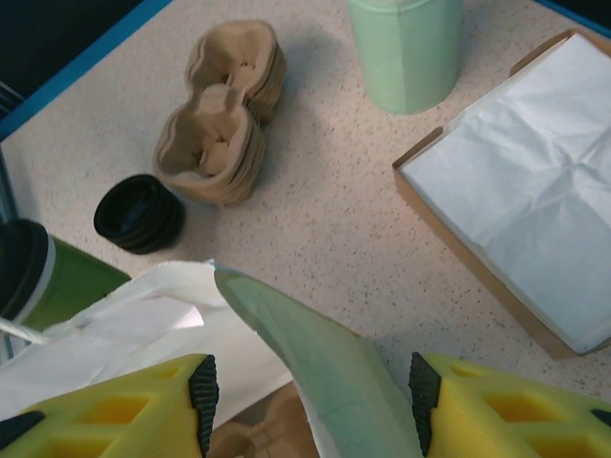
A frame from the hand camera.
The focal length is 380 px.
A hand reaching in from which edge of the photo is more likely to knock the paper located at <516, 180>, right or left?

right

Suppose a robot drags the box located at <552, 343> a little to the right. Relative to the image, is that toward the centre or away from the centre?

away from the centre

